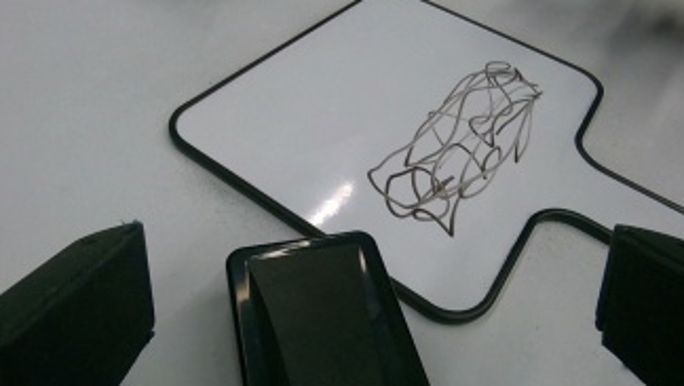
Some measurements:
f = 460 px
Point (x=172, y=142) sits 8.2 inches from the camera.
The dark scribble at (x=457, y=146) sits 8.9 inches from the camera.
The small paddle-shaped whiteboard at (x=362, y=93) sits 9.6 inches from the camera.
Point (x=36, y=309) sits 2.4 inches from the camera.
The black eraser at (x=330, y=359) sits 4.9 inches from the camera.
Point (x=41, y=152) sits 7.7 inches from the camera.
